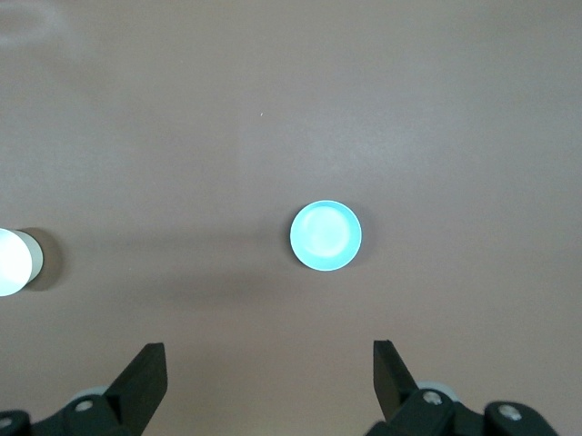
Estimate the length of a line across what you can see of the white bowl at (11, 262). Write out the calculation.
Real size ≈ 9.8 cm
Edge pixels: (21, 232), (21, 289)
Size in the image = 289 − 232 = 57 px
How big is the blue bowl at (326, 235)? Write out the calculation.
Real size ≈ 12.4 cm
Edge pixels: (290, 229), (361, 241)
Size in the image = √((361 − 290)² + (241 − 229)²) = 72 px
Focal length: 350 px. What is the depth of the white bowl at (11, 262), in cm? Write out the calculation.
Depth = focal length × real size ÷ size in the image = 350 × 9.8 ÷ 57 = 60.2 cm
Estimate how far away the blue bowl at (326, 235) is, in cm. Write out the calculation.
Depth = focal length × real size ÷ size in the image = 350 × 12.4 ÷ 72 = 60.3 cm
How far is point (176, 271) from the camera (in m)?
0.650
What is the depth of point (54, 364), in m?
0.674
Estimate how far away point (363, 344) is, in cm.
65.9
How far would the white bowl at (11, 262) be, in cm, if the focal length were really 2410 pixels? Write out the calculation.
Depth = focal length × real size ÷ size in the image = 2410 × 9.8 ÷ 57 = 414.4 cm
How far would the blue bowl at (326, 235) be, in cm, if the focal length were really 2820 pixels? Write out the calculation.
Depth = focal length × real size ÷ size in the image = 2820 × 12.4 ÷ 72 = 485.7 cm
